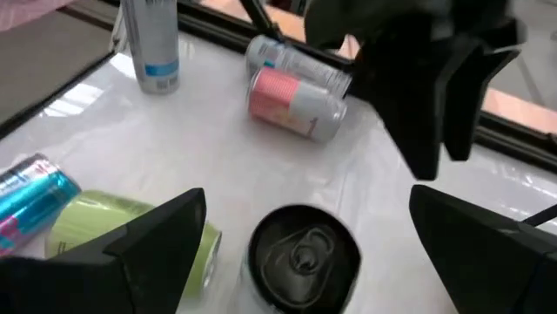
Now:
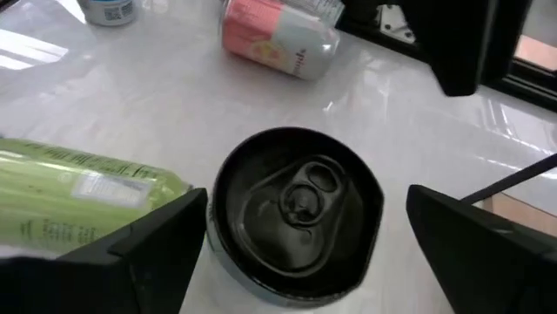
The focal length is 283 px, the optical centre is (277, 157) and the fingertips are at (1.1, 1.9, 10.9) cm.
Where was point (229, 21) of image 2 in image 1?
[255, 93]
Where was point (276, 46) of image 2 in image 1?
[293, 114]
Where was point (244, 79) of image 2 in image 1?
[266, 139]
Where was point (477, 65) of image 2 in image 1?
[434, 153]
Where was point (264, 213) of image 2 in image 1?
[280, 262]
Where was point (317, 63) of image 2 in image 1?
[327, 129]
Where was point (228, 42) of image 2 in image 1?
[253, 108]
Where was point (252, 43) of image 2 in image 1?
[273, 110]
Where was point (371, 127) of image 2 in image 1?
[375, 183]
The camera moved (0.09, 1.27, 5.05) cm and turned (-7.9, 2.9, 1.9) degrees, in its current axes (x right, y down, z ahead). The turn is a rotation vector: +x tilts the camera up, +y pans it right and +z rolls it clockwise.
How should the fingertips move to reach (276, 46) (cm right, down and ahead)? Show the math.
In image 1: (293, 114)
Lens distortion: small
With the camera's turn undone = (293, 114) rotated by (7.9, -2.9, -1.9) degrees = (277, 73)
Disparity in y = 73 − 46 = 27 px
Pixels from centre = 73 − 157 = -84 px
Depth = (focal length × move down − pixels from centre × move ahead) ÷ disparity = (283 × 1.27 − (-84) × 5.05) ÷ 27 = (359.41 − (-424.2)) ÷ 27 = 783.61 ÷ 27 = 29.0 cm
Right of the camera = (x − centre x) × depth ÷ focal length = (276 − 277) × 29.0 ÷ 283 = -0.1 cm
Down from the camera = (y − centre y) × depth ÷ focal length = (46 − 157) × 29.0 ÷ 283 = -11.4 cm
Offset = (right, down, depth) − fingertips = (-0.1, -11.4, 29.0) − (1.1, 1.9, 10.9) = (-1.2, -13.3, 18.1) cm
Is that point where the fingertips would close? no
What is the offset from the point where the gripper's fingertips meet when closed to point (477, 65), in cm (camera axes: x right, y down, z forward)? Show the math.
In image 1: (434, 153)
Lens distortion: small
With the camera's turn undone = (434, 153) rotated by (7.9, -2.9, -1.9) degrees = (417, 109)
Disparity in x = 417 − 477 = -60 px
Pixels from centre = 417 − 277 = 140 px
Depth = (focal length × move right − pixels from centre × move ahead) ÷ disparity = (283 × 0.09 − 140 × 5.05) ÷ (-60) = (25.47 − 707) ÷ (-60) = -681.53 ÷ (-60) = 11.4 cm
Right of the camera = (x − centre x) × depth ÷ focal length = (477 − 277) × 11.4 ÷ 283 = 8.1 cm
Down from the camera = (y − centre y) × depth ÷ focal length = (65 − 157) × 11.4 ÷ 283 = -3.7 cm
Offset = (right, down, depth) − fingertips = (8.1, -3.7, 11.4) − (1.1, 1.9, 10.9) = (7.0, -5.6, 0.5) cm
Is that point where the fingertips would close? no
